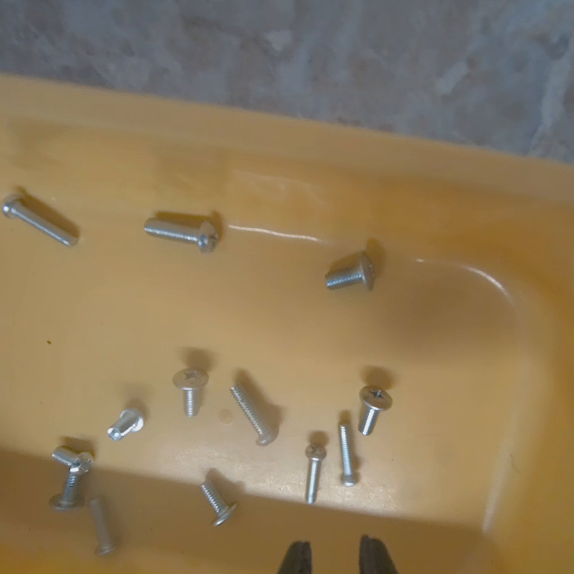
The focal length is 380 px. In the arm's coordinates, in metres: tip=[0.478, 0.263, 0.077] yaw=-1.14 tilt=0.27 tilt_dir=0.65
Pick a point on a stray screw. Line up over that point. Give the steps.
Stray screw: pixel (210, 491)
Spot straight below the gripper: (345, 454)
Error right in the picture ≈ -0.054 m
Error up in the picture ≈ -0.017 m
Picture right, in the arm's axes = (cos(yaw), sin(yaw)) = (cos(-1.14), sin(-1.14)) = (0.418, -0.909)
Picture up, in the arm's axes = (-sin(yaw), cos(yaw)) = (0.909, 0.418)
Move = error right * picture right + error up * picture up = -0.054 * (0.418, -0.909) + (-0.017) * (0.909, 0.418) = (-0.038, 0.042) m
Goal = tip + move = (0.478, 0.263) + (-0.038, 0.042) = (0.440, 0.305) m
Length of the move = sqrt((-0.038)^2 + 0.042^2) = 0.057 m
Lined up before moving (within 0.02 m)? 0.057 >= 0.02, so no
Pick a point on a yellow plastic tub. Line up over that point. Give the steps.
Yellow plastic tub: pixel (559, 331)
Spot straight below the gripper: (345, 454)
Error right in the picture ≈ 0.069 m
Error up in the picture ≈ 0.047 m
Picture right, in the arm's axes = (cos(yaw), sin(yaw)) = (cos(-1.14), sin(-1.14)) = (0.418, -0.909)
Picture up, in the arm's axes = (-sin(yaw), cos(yaw)) = (0.909, 0.418)
Move = error right * picture right + error up * picture up = 0.069 * (0.418, -0.909) + 0.047 * (0.909, 0.418) = (0.072, -0.043) m
Goal = tip + move = (0.478, 0.263) + (0.072, -0.043) = (0.550, 0.220) m
Length of the move = sqrt(0.072^2 + (-0.043)^2) = 0.084 m
Lined up before moving (within 0.02 m)? 0.084 >= 0.02, so no
